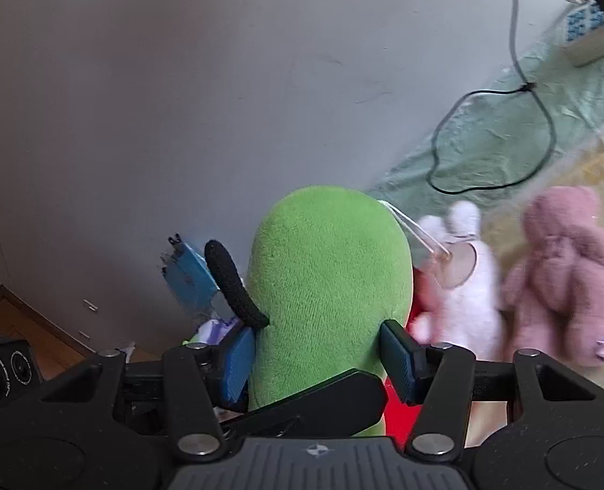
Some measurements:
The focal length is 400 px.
**Where in the image do you see a white bunny, and how far from the camera (in cm)?**
x=460, y=280, 31.0 cm

**At which pixel can you see a green plush toy, and how far away, in cm?**
x=329, y=280, 13.9 cm

**How far into the scene is the spot at pixel x=95, y=99, counting from the camera? Reply in plain English.**
The camera sees the spot at pixel x=95, y=99 at a depth of 84.2 cm.

**The spot at pixel x=527, y=294 is how far from the camera? Reply in plain English.**
From the lens, the spot at pixel x=527, y=294 is about 26.5 cm away.

